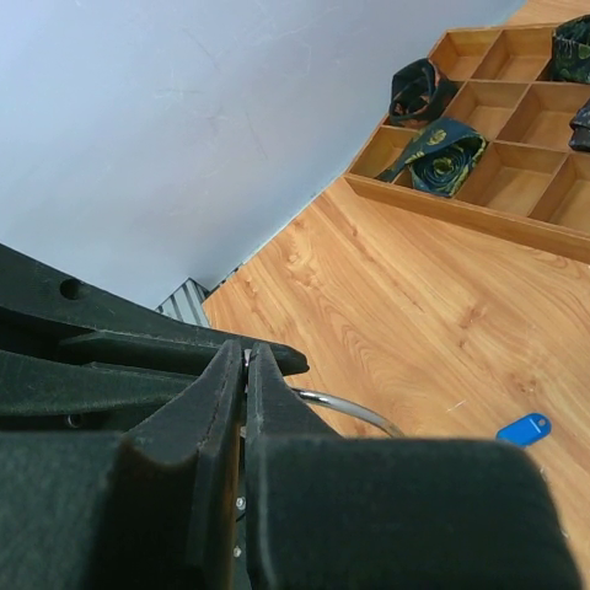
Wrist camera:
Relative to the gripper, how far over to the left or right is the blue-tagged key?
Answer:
0.241 m right, roughly.
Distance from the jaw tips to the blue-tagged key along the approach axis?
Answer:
It's 0.099 m.
